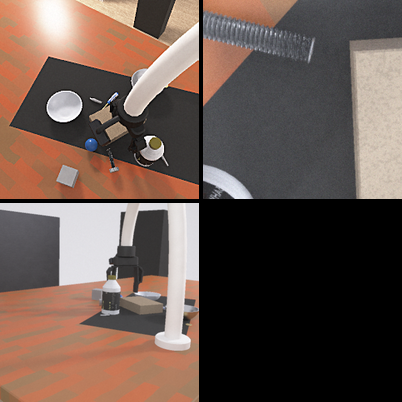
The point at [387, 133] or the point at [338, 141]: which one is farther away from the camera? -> point at [338, 141]
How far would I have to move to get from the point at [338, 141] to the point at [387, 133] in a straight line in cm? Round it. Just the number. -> 4
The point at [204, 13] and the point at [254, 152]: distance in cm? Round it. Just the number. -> 7
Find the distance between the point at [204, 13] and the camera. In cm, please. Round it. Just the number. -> 15
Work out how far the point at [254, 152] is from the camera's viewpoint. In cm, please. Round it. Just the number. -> 19
